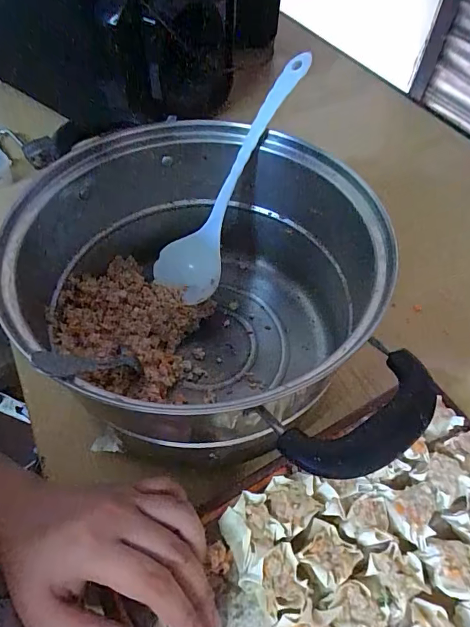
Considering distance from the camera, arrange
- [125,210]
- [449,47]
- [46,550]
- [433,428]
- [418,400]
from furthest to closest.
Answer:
[449,47] > [125,210] > [433,428] > [46,550] > [418,400]

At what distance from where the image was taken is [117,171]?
0.348 metres

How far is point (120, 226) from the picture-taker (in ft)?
1.257

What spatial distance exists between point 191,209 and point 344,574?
0.325 metres

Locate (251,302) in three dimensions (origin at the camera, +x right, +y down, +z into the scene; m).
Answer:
(0.017, -0.011, 0.421)

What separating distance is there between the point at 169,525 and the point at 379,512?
14.0cm

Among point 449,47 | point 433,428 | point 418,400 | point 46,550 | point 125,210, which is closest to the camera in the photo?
point 418,400

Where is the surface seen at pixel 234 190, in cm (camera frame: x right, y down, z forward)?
(-0.1, -11.6, 38.8)

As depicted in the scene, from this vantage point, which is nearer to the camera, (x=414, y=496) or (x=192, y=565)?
(x=192, y=565)

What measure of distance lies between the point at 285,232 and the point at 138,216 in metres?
0.142

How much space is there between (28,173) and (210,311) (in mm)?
333

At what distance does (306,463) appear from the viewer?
189 mm

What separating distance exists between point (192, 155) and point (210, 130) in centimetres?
2.9

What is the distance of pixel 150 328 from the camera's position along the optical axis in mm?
369

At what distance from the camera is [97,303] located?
1.183ft

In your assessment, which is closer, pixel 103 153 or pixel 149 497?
pixel 149 497

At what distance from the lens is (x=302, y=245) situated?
0.399 m

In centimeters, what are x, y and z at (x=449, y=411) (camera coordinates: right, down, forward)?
(16.6, 7.6, 31.9)

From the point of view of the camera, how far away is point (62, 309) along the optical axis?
34.1 centimetres

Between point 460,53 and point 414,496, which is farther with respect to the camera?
point 460,53

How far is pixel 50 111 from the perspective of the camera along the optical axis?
626mm

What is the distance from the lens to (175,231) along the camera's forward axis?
1.353ft

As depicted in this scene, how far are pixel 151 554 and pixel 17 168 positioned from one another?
0.507 metres
